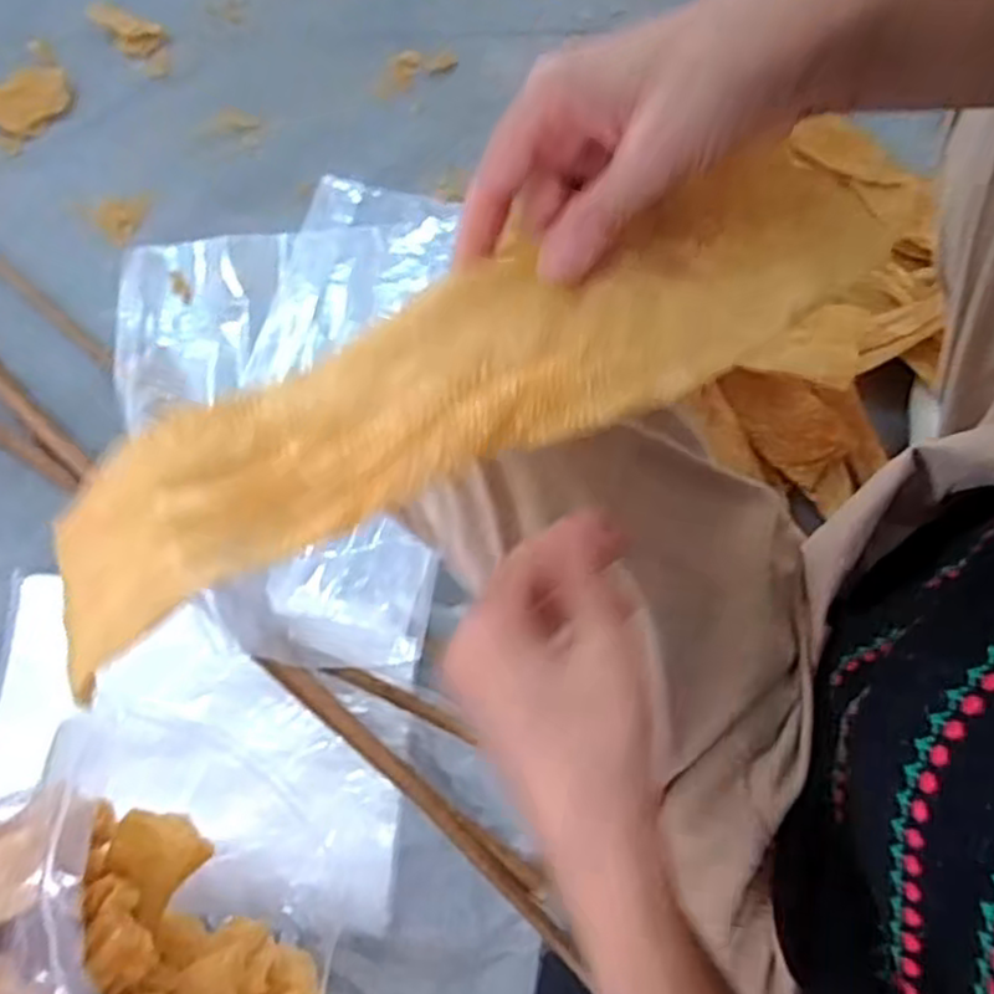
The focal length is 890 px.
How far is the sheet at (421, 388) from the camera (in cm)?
31.7
